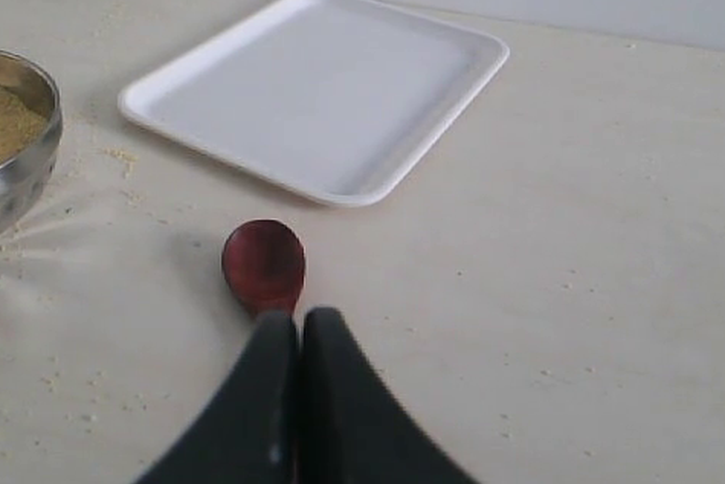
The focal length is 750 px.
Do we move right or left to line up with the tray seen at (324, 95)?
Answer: Should be right.
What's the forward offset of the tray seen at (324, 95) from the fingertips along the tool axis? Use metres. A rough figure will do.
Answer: I'd say 0.41 m.
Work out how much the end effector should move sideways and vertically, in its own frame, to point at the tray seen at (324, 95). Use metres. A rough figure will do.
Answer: The gripper should go 0.02 m to the right and 0.07 m down.
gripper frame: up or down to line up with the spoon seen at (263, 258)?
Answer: Move the gripper down.
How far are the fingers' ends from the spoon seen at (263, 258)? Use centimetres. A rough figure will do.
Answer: I estimate 26 cm.
